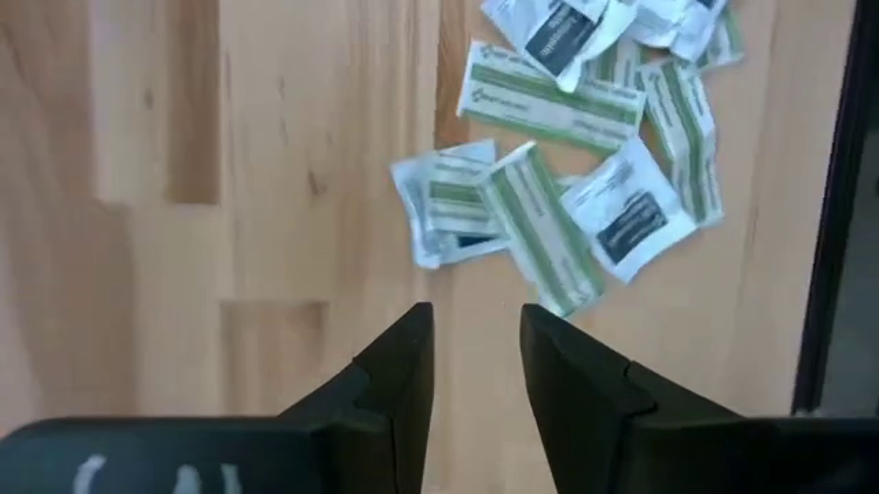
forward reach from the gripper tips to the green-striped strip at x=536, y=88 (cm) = 12
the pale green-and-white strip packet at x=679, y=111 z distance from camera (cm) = 22
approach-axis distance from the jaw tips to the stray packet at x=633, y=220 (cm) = 11
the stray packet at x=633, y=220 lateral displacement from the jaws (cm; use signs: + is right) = 8
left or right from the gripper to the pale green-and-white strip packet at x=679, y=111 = right
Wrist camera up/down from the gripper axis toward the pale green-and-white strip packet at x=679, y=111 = up
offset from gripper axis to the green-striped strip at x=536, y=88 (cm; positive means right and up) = [3, 6]
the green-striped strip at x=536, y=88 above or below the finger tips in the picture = above
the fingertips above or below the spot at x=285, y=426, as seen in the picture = above
